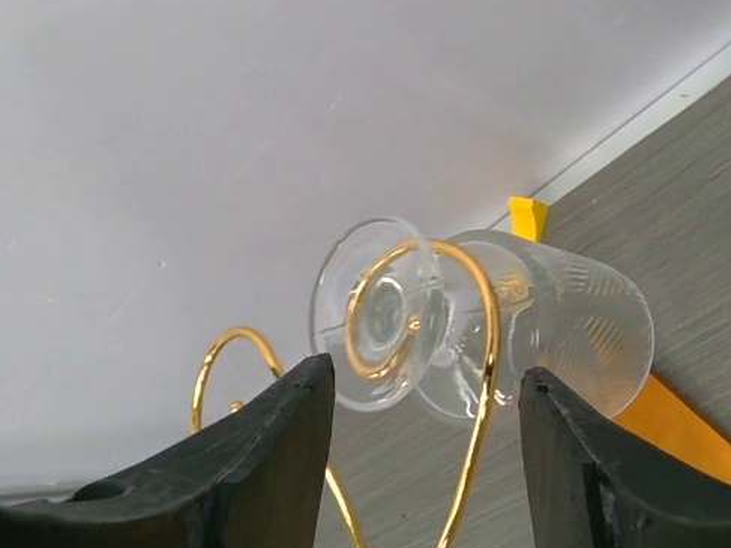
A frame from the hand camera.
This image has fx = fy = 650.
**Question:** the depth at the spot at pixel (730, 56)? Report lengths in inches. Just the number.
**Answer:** 18.3

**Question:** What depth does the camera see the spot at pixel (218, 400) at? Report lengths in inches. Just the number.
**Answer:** 30.1

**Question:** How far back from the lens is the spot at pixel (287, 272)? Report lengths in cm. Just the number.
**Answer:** 57.8

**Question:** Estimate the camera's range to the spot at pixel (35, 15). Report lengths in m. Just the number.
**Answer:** 0.328

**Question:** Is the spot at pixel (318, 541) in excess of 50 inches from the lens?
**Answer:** No.

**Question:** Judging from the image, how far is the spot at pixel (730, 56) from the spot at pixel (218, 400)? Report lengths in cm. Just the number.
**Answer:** 61.6

